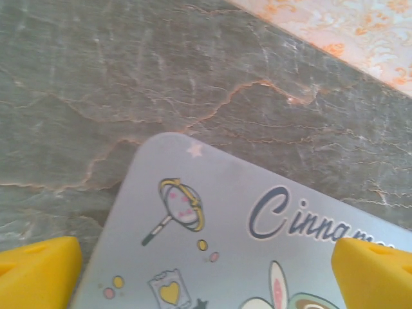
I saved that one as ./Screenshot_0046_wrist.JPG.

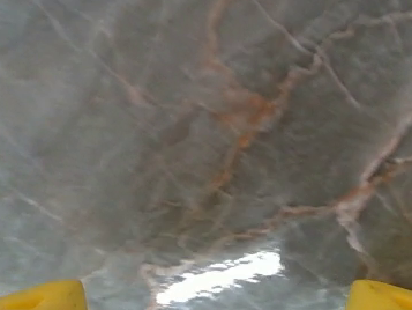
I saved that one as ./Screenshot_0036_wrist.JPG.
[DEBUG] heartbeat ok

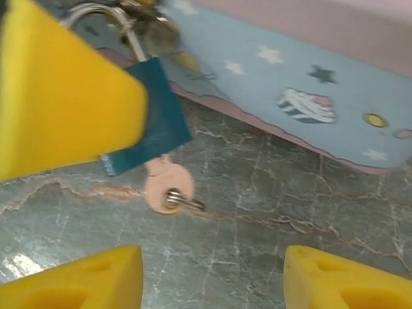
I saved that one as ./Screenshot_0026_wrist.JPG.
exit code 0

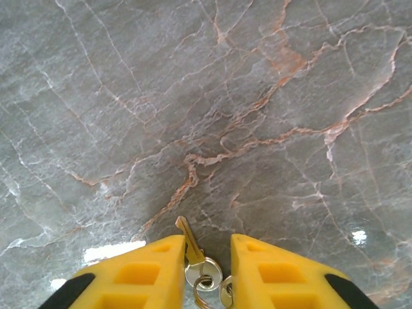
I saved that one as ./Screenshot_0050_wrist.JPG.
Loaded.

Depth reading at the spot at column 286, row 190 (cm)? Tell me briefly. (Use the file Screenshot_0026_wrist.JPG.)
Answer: Its depth is about 15.9 cm.
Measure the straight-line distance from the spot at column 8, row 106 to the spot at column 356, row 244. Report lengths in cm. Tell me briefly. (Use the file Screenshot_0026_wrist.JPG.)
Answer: About 13.3 cm, straight-line.
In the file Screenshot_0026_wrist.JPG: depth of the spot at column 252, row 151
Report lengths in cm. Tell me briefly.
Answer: That's 16.4 cm.
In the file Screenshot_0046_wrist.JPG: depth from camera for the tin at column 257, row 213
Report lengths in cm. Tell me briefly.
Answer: Close to 17.1 cm.
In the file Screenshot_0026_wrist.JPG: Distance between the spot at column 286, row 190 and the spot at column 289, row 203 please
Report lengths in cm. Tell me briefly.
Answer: 0.5 cm
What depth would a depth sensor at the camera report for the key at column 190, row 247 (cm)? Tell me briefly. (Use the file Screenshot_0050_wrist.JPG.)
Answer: Roughly 9.3 cm from the viewpoint.
